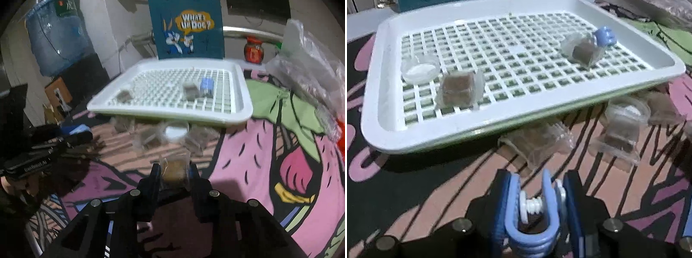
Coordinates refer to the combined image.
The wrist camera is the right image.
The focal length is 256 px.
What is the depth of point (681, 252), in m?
0.062
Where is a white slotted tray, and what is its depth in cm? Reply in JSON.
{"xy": [382, 137], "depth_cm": 14.4}
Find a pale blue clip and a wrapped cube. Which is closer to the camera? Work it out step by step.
Pale blue clip: pixel (534, 245), depth: about 9.0 cm
Wrapped cube: pixel (456, 88), depth: about 20.1 cm
Depths: 9.0 < 20.1
Closer to the camera: pale blue clip
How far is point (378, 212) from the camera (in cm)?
13.8
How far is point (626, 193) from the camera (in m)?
0.169
